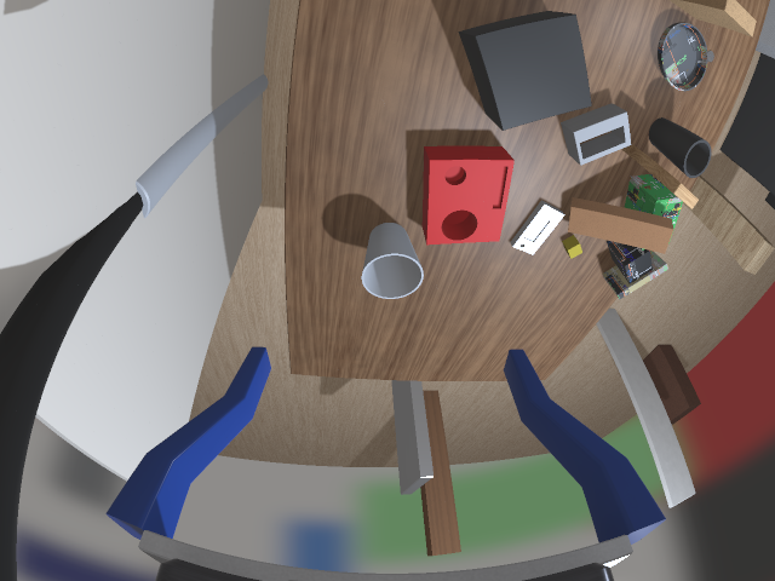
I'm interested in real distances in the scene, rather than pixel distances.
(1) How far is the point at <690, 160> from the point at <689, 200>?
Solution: Approximately 9.9 cm
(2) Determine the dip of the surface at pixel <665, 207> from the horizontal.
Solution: Approximately 0 deg
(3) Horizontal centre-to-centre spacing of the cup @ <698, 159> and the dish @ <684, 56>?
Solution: Approximately 14.6 cm
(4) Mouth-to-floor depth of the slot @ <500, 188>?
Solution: Approximately 0.6 cm
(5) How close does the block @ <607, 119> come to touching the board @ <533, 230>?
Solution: Approximately 9.2 cm
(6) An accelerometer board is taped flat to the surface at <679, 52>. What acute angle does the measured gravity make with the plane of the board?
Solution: Approximately 90 deg
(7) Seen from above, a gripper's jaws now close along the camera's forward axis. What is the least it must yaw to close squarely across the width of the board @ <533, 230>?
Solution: Approximately 67 deg
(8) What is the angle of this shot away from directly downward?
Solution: Approximately 46 deg
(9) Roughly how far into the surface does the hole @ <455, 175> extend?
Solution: Approximately 1.2 cm
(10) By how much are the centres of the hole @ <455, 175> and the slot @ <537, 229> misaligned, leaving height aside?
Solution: Approximately 20.4 cm
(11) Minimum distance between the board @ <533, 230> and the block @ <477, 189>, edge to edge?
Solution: Approximately 5.7 cm
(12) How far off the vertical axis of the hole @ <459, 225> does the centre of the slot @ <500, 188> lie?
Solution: Approximately 8.3 cm
